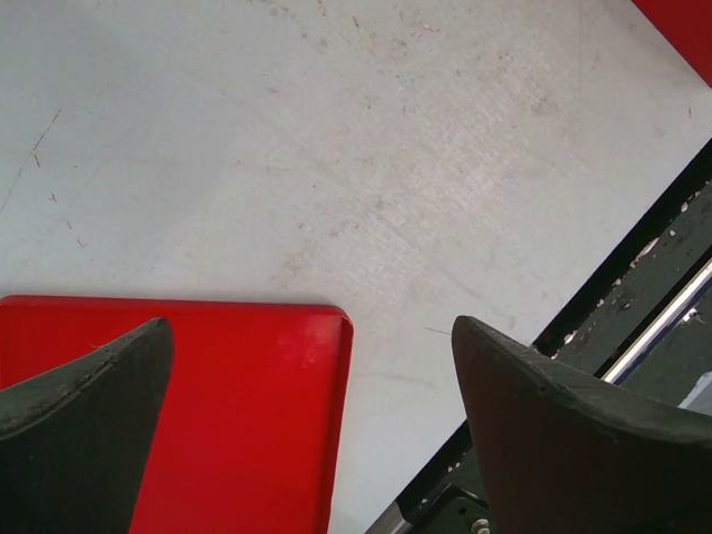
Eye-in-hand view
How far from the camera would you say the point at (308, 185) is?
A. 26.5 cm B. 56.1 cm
A
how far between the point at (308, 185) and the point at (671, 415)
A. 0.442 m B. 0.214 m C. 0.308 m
B
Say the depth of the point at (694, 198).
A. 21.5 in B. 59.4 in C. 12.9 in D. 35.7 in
C
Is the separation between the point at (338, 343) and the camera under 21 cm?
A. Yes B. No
B
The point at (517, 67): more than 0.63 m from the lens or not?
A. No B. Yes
A
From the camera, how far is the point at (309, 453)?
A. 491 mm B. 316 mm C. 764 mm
B
